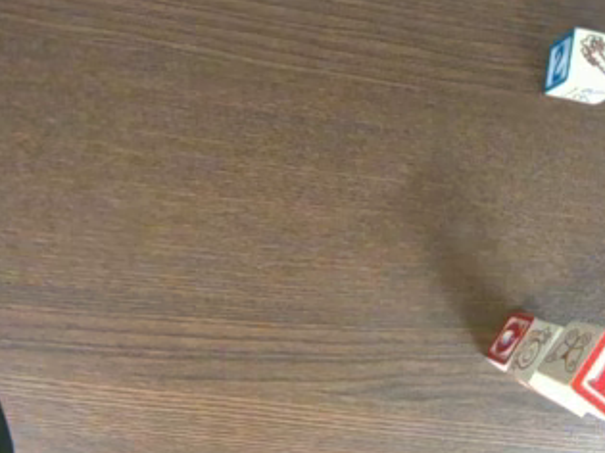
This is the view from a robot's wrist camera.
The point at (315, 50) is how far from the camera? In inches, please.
~13.4 inches
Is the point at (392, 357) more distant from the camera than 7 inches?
Yes
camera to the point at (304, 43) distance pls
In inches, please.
~13.4 inches
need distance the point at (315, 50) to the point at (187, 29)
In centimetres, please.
~7.1 centimetres
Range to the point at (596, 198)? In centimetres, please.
~34.6 centimetres
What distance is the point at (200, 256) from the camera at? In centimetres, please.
~33.2 centimetres
